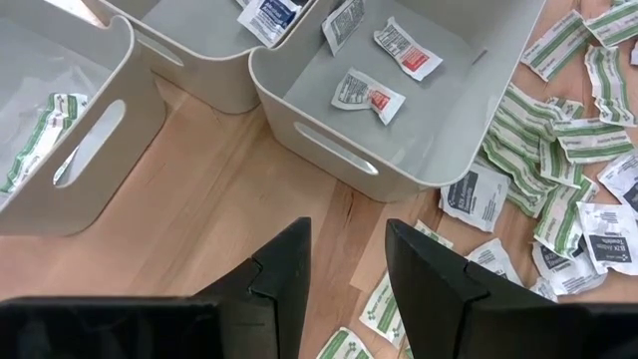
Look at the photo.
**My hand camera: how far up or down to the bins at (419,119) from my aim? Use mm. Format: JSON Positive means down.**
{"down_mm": -13}

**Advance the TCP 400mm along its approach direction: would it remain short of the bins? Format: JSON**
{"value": false}

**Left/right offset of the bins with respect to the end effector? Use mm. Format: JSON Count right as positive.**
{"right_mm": 71}

